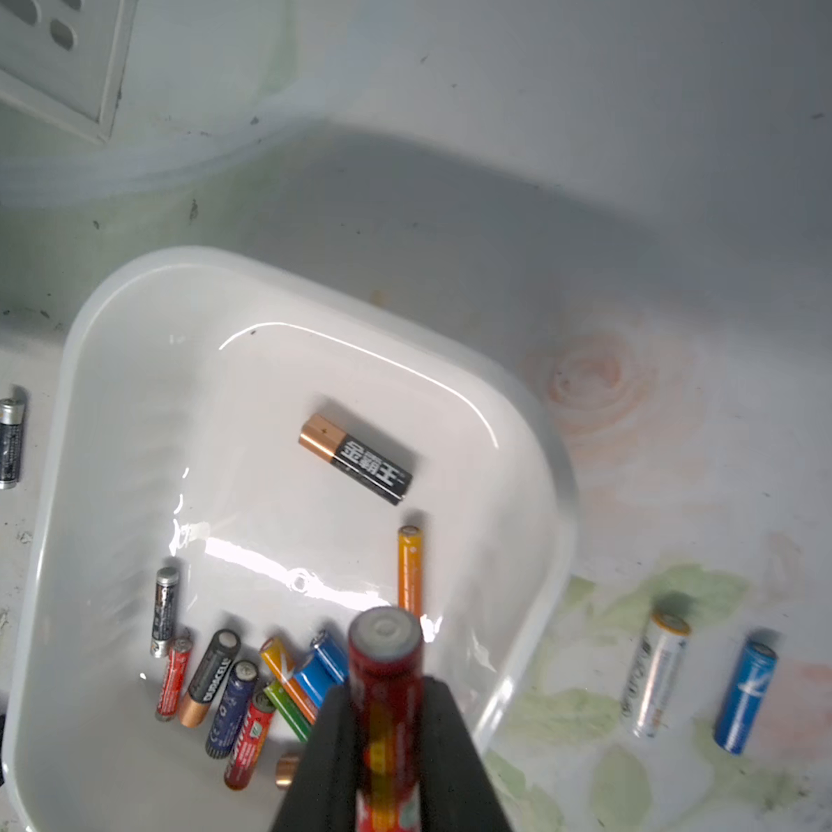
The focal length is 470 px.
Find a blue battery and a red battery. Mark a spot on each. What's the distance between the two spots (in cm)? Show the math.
Blue battery: at (757, 660), depth ≈ 18.4 cm
Red battery: at (386, 637), depth ≈ 8.3 cm
Offset across the image ≈ 15.7 cm
Depth offset = 18.4 - 8.3 = 10.1 cm
Total distance = sqrt(offset across the image^2 + depth offset^2) = sqrt(15.7^2 + 10.1^2) = 18.7 cm
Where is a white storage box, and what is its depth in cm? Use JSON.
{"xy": [213, 346], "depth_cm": 20.9}
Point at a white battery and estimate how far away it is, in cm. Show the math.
Location: (660, 652)
Opposite edges: (633, 734), (671, 615)
Size in pixels = sqrt((671 - 633)^2 + (734 - 615)^2) = 125 px
True size ≈ 5.0 cm
Distance from the camera = focal length * true size / size in pixels = 470 * 5.0 / 125 = 18.8 cm
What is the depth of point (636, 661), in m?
0.200
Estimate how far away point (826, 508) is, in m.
0.176
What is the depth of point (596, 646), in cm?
20.2
